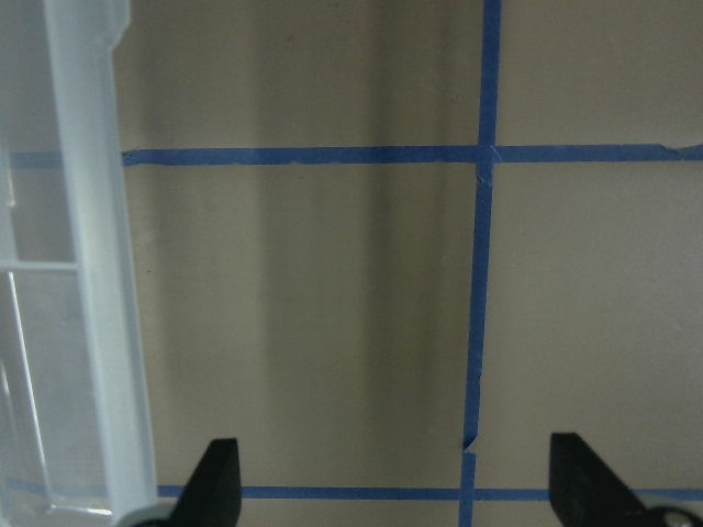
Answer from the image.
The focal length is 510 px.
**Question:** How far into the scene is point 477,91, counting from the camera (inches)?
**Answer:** 11.6in

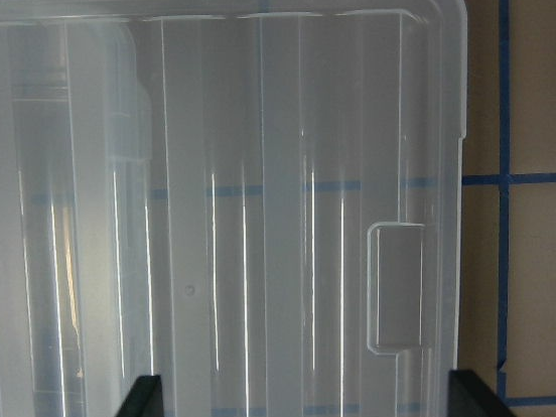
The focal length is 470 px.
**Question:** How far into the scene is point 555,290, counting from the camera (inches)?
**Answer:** 19.4in

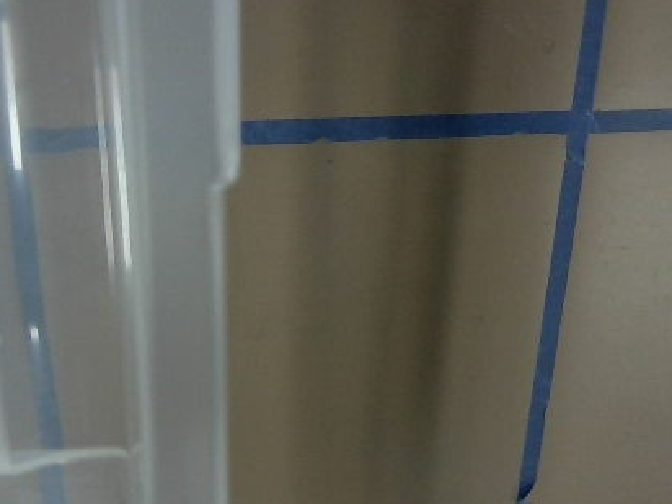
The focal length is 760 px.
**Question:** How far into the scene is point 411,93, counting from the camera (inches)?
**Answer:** 12.3in

